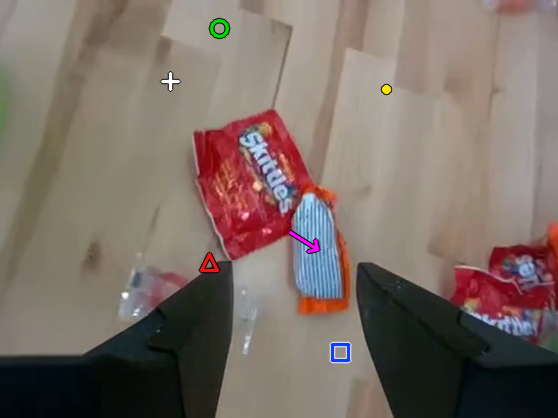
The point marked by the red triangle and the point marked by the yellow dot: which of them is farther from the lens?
The point marked by the yellow dot.
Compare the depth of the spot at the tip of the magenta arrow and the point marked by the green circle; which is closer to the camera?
The spot at the tip of the magenta arrow.
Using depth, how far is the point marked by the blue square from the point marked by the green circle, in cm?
23.6 centimeters.
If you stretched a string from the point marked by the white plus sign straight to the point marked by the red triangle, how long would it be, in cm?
12.3 centimeters.
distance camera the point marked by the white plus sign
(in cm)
24.8 centimeters.
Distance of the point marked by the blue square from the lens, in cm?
24.1 centimeters.
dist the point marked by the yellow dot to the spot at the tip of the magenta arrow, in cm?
14.5 centimeters.
